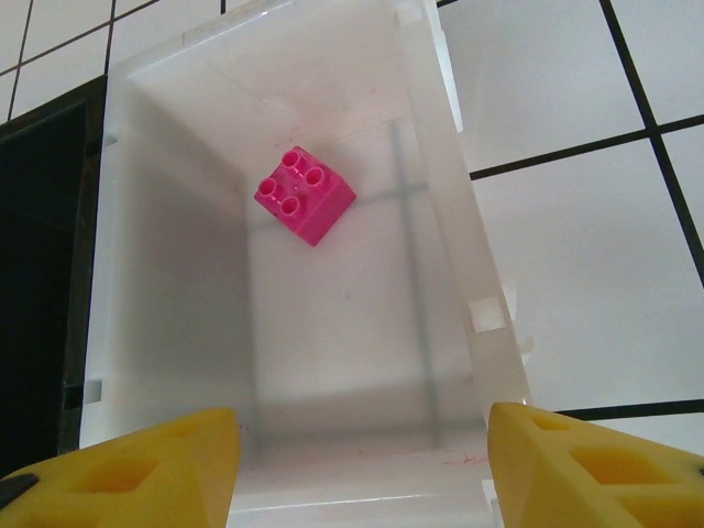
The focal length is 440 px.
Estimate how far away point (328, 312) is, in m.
0.192
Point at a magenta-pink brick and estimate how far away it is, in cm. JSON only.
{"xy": [304, 193], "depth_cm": 19.1}
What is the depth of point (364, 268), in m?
0.192
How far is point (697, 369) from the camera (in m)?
0.142
